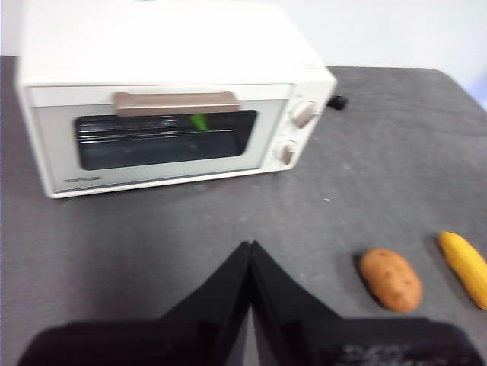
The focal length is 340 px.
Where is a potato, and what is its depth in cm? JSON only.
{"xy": [391, 278], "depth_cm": 45.9}
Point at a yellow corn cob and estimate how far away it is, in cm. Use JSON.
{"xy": [466, 261], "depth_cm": 53.2}
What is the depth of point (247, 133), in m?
0.482
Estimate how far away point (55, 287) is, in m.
0.406
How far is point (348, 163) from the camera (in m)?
0.672
